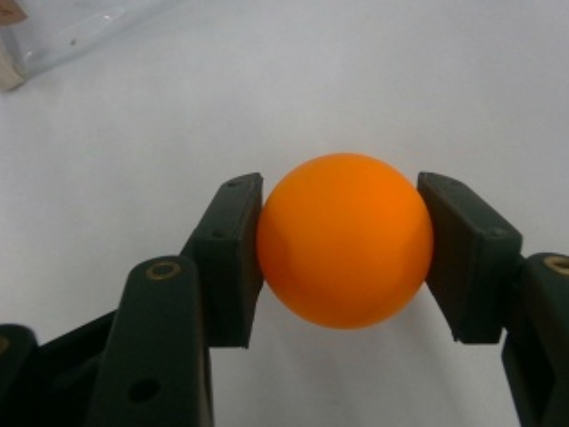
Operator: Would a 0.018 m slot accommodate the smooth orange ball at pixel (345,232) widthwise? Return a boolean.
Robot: False
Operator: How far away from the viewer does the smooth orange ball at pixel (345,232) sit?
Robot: I'd estimate 83 mm.
